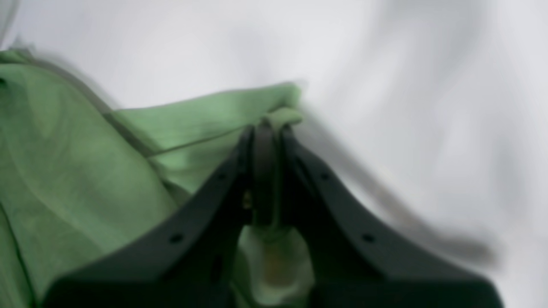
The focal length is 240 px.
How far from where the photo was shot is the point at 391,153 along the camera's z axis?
131 millimetres

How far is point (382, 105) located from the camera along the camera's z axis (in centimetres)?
12.9

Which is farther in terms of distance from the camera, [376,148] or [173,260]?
[376,148]

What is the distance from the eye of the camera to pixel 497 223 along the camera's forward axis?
11.9 cm

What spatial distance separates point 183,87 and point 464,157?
0.173 meters

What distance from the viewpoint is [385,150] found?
132 millimetres

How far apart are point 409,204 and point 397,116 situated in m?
0.049

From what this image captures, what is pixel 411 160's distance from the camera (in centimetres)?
12.8

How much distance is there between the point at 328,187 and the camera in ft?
0.257

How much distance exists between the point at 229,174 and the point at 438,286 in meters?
0.066

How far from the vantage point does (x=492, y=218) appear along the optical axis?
120 mm

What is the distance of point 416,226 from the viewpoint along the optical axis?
0.424 feet

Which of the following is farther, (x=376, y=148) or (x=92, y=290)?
(x=376, y=148)

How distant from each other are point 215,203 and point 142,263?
0.025 metres

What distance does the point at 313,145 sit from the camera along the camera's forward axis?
144 mm

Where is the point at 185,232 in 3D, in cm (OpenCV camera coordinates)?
(-2.3, 2.0, 6.0)

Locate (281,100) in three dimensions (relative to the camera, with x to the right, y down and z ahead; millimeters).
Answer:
(4, -33, 145)

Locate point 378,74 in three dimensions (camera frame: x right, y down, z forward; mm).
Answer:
(57, -44, 128)

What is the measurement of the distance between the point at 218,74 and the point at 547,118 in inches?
6.90

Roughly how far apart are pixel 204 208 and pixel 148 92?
0.439 ft
